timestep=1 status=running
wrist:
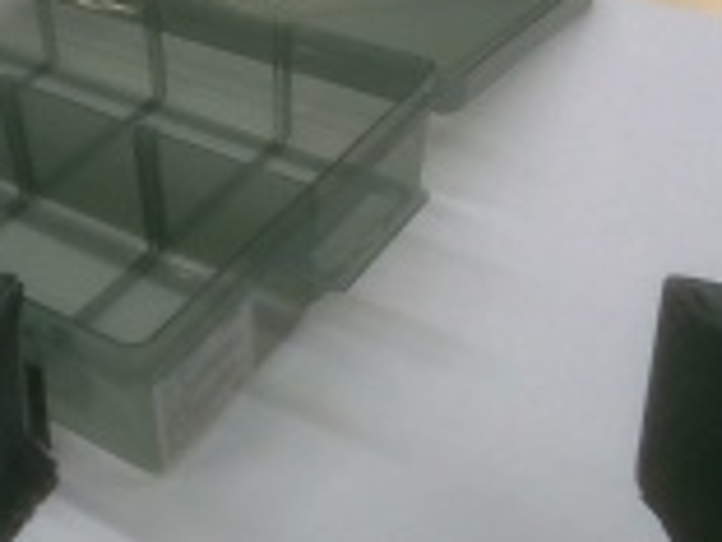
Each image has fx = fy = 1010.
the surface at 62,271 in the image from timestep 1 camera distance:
0.265 metres
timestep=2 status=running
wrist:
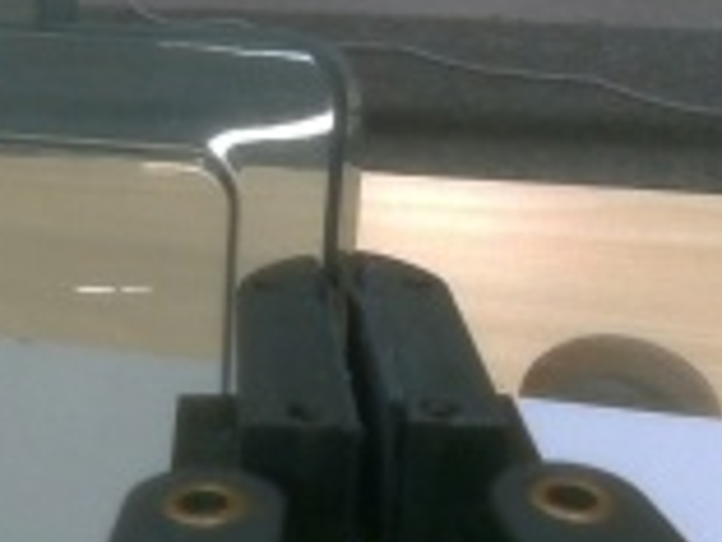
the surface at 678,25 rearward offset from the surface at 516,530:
1.444 metres
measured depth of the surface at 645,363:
0.279 metres
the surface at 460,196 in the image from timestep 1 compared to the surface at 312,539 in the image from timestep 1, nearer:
The surface at 312,539 in the image from timestep 1
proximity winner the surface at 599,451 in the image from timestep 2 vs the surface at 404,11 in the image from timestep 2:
The surface at 599,451 in the image from timestep 2
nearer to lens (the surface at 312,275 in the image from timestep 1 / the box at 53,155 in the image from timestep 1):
The surface at 312,275 in the image from timestep 1
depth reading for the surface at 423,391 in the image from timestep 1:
0.243 metres
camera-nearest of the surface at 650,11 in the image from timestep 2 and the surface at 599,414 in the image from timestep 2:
The surface at 599,414 in the image from timestep 2
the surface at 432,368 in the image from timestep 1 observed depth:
0.249 metres
